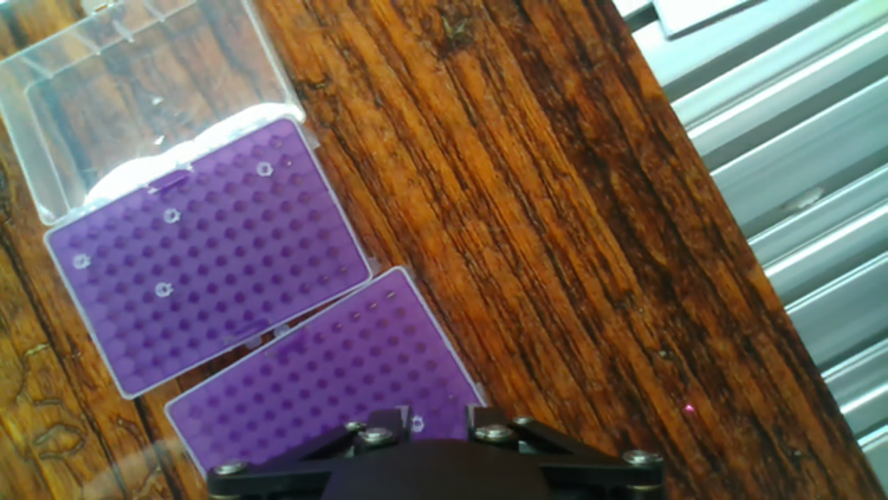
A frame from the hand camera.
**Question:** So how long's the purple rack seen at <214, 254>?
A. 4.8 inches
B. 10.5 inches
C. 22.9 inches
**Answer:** A

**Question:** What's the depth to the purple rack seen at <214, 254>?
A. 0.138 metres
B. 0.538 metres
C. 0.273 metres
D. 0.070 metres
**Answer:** C

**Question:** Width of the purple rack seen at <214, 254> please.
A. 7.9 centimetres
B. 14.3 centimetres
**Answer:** A

